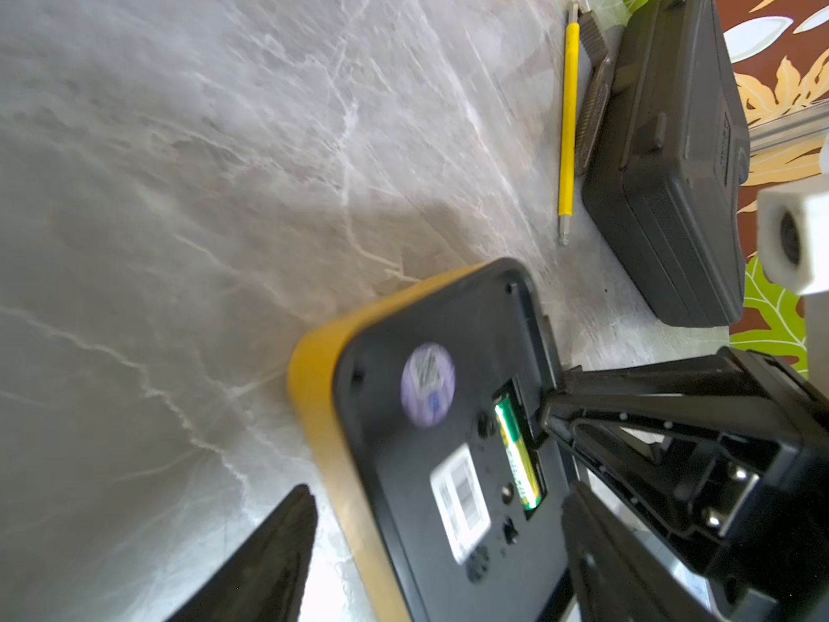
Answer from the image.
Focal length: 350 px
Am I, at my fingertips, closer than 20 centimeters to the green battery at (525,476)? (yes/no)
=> Yes
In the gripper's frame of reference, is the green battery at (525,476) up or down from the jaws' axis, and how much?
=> 3.7 centimeters down
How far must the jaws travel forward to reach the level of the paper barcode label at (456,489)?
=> 2.0 centimeters
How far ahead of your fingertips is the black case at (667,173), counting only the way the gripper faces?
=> 17.0 centimeters
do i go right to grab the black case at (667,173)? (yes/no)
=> Yes
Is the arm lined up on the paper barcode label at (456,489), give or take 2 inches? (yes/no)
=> Yes
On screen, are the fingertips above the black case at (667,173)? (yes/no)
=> No
